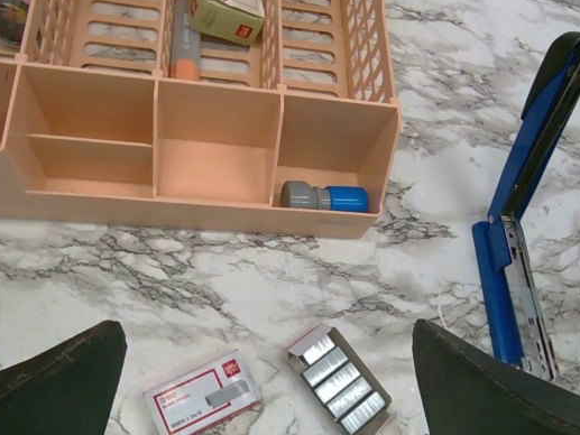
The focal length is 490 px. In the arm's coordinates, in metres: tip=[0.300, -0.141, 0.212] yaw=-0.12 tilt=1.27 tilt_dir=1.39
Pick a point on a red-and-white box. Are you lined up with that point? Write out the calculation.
Red-and-white box: at (211, 394)
Where the gripper would land if lowered vertically: (217, 405)
Offset right in the picture ~ -0.004 m
Offset up in the picture ~ 0.007 m
Picture right, in the arm's axes = (cos(yaw), sin(yaw)) = (cos(-0.12), sin(-0.12)) = (0.993, -0.120)
Picture up, in the arm's axes = (-sin(yaw), cos(yaw)) = (0.120, 0.993)
Move = offset right * picture right + offset up * picture up = -0.004 * (0.993, -0.120) + 0.007 * (0.120, 0.993) = (-0.003, 0.007) m
New position = tip + move = (0.300, -0.141) + (-0.003, 0.007) = (0.297, -0.134) m
Length of the move = sqrt((-0.003)**2 + 0.007**2) = 0.008 m
Lined up (within 0.02 m)? 0.008 < 0.02, so yes
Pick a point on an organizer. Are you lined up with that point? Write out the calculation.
Organizer: at (10, 132)
Where the gripper would land if lowered vertically: (217, 405)
Offset right in the picture ~ -0.131 m
Offset up in the picture ~ 0.138 m
Picture right, in the arm's axes = (cos(yaw), sin(yaw)) = (cos(-0.12), sin(-0.12)) = (0.993, -0.120)
Picture up, in the arm's axes = (-sin(yaw), cos(yaw)) = (0.120, 0.993)
Move = offset right * picture right + offset up * picture up = -0.131 * (0.993, -0.120) + 0.138 * (0.120, 0.993) = (-0.114, 0.153) m
New position = tip + move = (0.300, -0.141) + (-0.114, 0.153) = (0.186, 0.012) m
Length of the move = sqrt((-0.114)**2 + 0.153**2) = 0.191 m
Lined up (within 0.02 m)? 0.191 >= 0.02, so no
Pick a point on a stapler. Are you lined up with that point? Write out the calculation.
Stapler: at (571, 59)
Where the gripper would land if lowered vertically: (217, 405)
Offset right in the picture ~ 0.212 m
Offset up in the picture ~ 0.211 m
Picture right, in the arm's axes = (cos(yaw), sin(yaw)) = (cos(-0.12), sin(-0.12)) = (0.993, -0.120)
Picture up, in the arm's axes = (-sin(yaw), cos(yaw)) = (0.120, 0.993)
Move = offset right * picture right + offset up * picture up = 0.212 * (0.993, -0.120) + 0.211 * (0.120, 0.993) = (0.236, 0.184) m
New position = tip + move = (0.300, -0.141) + (0.236, 0.184) = (0.536, 0.043) m
Length of the move = sqrt(0.236**2 + 0.184**2) = 0.299 m
Lined up (within 0.02 m)? 0.299 >= 0.02, so no
